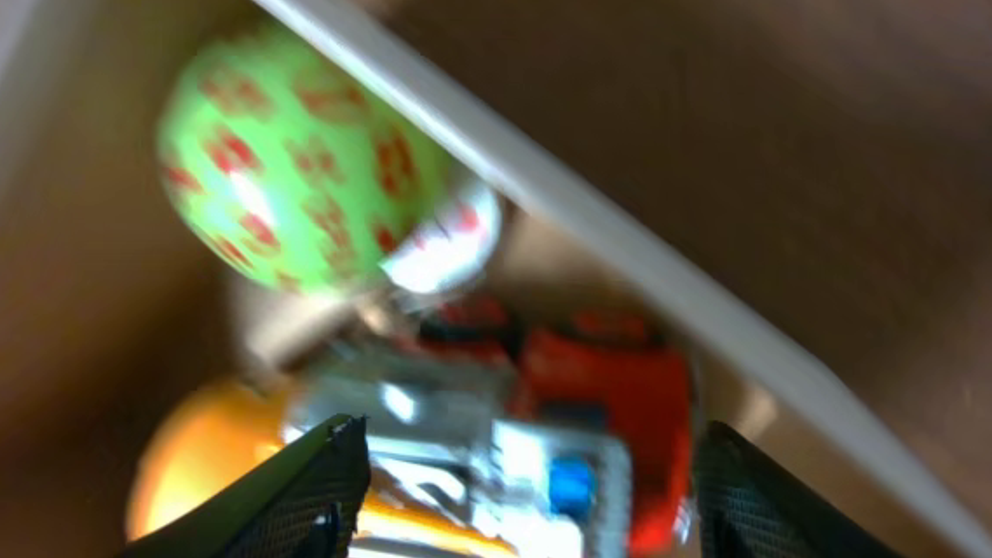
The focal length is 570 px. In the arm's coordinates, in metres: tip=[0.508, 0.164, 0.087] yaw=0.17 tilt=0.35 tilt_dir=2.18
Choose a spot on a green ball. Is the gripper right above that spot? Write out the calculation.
Green ball: at (305, 176)
Going straight down, the gripper lands at: (556, 373)
Error right in the picture ~ -0.052 m
Error up in the picture ~ 0.048 m
Picture right, in the arm's axes = (cos(yaw), sin(yaw)) = (cos(0.17), sin(0.17)) = (0.986, 0.169)
Picture up, in the arm's axes = (-sin(yaw), cos(yaw)) = (-0.169, 0.986)
Move = error right * picture right + error up * picture up = -0.052 * (0.986, 0.169) + 0.048 * (-0.169, 0.986) = (-0.059, 0.039) m
Target = tip + move = (0.508, 0.164) + (-0.059, 0.039) = (0.449, 0.203) m
Distance to move = sqrt((-0.059)**2 + 0.039**2) = 0.071 m
Lined up (within 0.02 m)? 0.071 >= 0.02, so no
